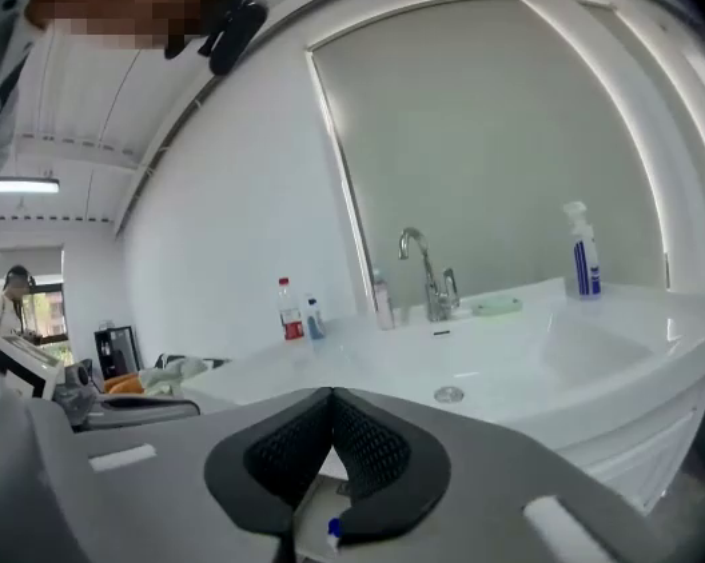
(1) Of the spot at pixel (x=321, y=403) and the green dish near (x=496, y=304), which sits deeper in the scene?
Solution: green dish near (x=496, y=304)
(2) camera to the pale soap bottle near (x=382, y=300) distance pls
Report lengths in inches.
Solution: 22.0
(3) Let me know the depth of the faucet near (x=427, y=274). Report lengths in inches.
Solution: 21.4
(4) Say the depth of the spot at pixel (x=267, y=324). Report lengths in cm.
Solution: 87.3
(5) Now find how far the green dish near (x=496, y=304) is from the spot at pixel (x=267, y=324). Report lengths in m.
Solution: 0.876
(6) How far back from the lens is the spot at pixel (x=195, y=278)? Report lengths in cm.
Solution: 109.7
